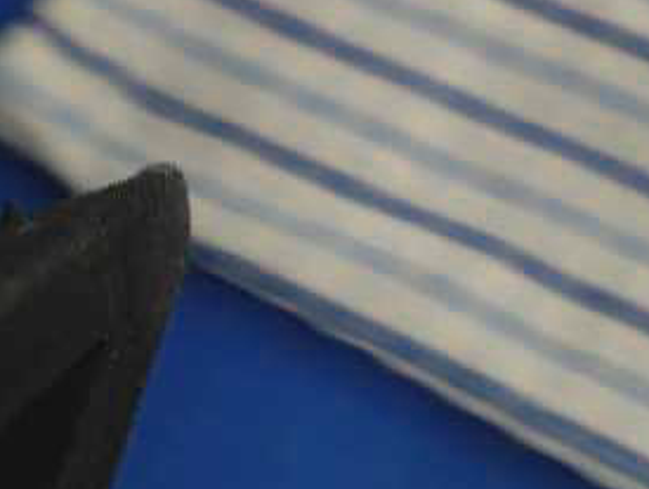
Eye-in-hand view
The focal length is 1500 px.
Question: What's the distance from my viewpoint to the point at (263,400) (centimetres)?
Answer: ~27.1 cm.

Question: How much depth separates the point at (88,468) from the point at (447,369) (centimetres)?
Answer: ~11.5 cm.

Question: What's the distance from my viewpoint to the point at (128,225) (centimetres)?
Answer: ~14.6 cm.

Question: What depth would a depth sensor at the camera report for the point at (248,190) (centimetres)?
Answer: ~27.2 cm.

